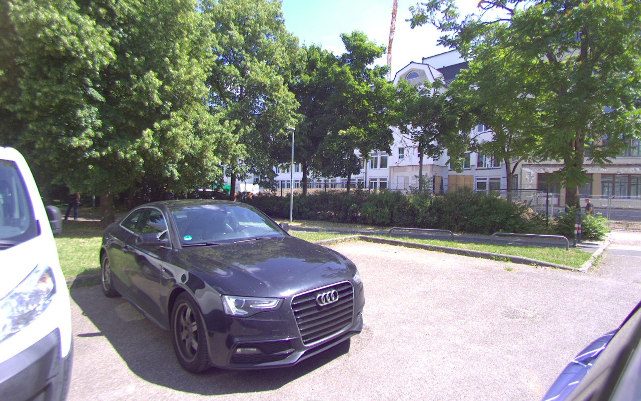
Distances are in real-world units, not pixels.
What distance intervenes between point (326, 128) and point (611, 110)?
11.8 m

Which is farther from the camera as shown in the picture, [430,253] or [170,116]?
[170,116]

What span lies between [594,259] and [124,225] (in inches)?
377

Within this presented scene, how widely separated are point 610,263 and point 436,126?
9.77m

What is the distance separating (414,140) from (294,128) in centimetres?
610

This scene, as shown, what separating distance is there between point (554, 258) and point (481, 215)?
6.71 meters

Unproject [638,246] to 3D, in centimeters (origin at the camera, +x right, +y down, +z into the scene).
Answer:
(1099, 163, 1130)

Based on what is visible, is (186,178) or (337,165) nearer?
(186,178)

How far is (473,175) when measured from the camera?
149 feet

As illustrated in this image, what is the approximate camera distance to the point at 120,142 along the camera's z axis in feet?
32.2

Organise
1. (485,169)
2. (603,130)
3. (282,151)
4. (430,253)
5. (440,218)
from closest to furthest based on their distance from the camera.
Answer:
(430,253), (603,130), (440,218), (282,151), (485,169)

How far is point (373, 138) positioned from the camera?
1635 centimetres

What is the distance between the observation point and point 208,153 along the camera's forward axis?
13745mm

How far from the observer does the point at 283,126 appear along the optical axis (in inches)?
671

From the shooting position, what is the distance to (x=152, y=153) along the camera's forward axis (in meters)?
10.1

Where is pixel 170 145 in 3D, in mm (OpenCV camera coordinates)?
(-4498, -1512, 10209)

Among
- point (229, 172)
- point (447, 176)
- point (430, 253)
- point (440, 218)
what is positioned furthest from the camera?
point (447, 176)

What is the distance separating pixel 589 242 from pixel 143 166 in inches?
592

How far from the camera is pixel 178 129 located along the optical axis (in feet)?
32.8

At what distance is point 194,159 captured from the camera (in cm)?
1173

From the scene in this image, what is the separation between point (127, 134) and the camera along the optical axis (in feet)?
33.6

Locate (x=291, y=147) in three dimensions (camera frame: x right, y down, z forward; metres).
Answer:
(-1.39, -2.65, 18.68)

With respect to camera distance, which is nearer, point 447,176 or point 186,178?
point 186,178
